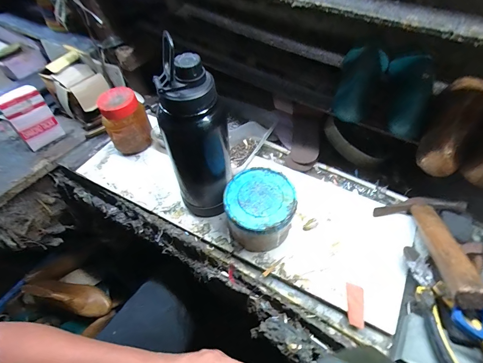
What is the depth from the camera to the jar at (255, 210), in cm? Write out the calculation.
Opposite edges: (259, 167), (259, 252)
Real size parallel to the image plane: about 13.1 cm
Size in the image = 252 - 167 = 85 px
Focal length: about 280 px
Distance = focal length * real size / size in the image = 280 * 13.1 / 85 = 43.2 cm
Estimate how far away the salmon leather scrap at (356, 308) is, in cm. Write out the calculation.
Opposite edges: (354, 284), (356, 328)
Real size parallel to the image plane: about 5.9 cm
Size in the image = sqrt((356 - 354)^2 + (328 - 284)^2) = 44 px
Distance = focal length * real size / size in the image = 280 * 5.9 / 44 = 37.5 cm
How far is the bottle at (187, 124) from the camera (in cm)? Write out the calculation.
Opposite edges: (162, 31), (221, 213)
Real size parallel to the image plane: about 26.7 cm
Size in the image = sqrt((221 - 162)^2 + (213 - 31)^2) = 191 px
Distance = focal length * real size / size in the image = 280 * 26.7 / 191 = 39.1 cm
